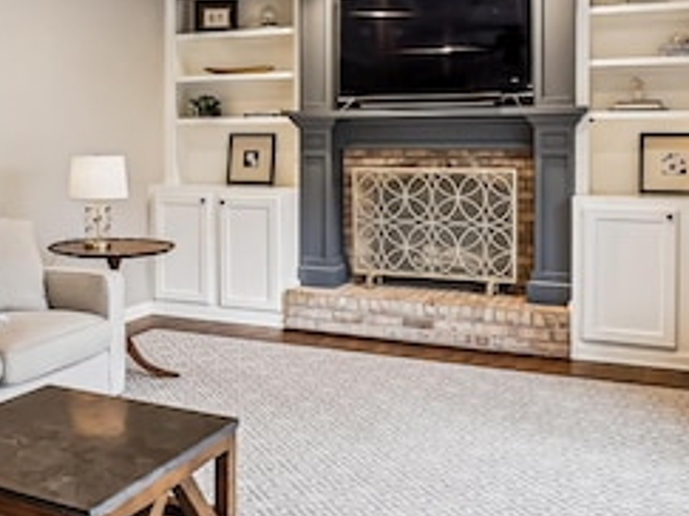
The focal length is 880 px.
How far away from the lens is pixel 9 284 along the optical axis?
3.75m

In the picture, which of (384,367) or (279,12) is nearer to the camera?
(384,367)

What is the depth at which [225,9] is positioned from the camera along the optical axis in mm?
6173

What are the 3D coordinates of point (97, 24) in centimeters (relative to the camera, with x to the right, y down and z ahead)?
(-157, -148, 533)

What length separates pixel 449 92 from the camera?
18.2ft

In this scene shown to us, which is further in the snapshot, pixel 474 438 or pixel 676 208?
pixel 676 208

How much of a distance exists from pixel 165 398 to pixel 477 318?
6.67 ft

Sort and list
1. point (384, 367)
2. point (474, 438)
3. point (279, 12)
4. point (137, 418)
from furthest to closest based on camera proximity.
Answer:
point (279, 12)
point (384, 367)
point (474, 438)
point (137, 418)

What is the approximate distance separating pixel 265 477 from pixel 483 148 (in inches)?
119

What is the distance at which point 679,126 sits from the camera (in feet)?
18.0

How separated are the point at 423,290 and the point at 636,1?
2166 millimetres

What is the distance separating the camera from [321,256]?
5.97 metres

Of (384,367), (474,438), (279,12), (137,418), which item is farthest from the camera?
(279,12)

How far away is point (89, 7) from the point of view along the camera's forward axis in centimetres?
523

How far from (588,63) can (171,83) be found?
2.80m

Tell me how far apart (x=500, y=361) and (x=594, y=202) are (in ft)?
3.39

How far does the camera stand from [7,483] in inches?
83.8

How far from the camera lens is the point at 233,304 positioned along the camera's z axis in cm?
598

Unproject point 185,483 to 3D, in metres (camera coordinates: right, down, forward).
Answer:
(-0.45, 0.61, 2.48)

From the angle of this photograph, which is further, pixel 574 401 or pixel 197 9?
pixel 197 9

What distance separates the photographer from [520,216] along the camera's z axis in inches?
226

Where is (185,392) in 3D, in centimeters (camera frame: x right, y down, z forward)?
(-79, 65, 436)

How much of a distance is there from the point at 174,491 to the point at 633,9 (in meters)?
4.04
